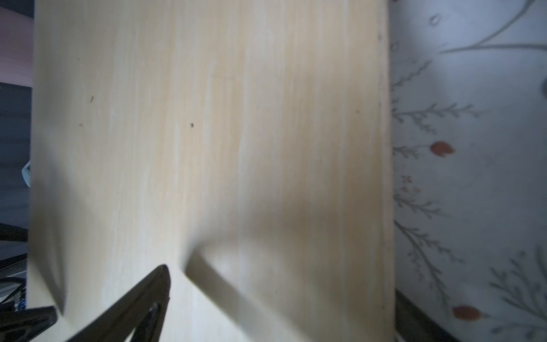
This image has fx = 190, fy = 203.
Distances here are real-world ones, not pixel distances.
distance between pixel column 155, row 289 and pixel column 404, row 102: 13 cm.
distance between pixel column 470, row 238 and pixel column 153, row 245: 15 cm.
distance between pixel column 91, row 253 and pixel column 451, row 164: 22 cm.
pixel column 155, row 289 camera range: 8 cm.
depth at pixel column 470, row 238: 7 cm.
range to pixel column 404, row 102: 8 cm.
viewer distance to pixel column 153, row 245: 11 cm.
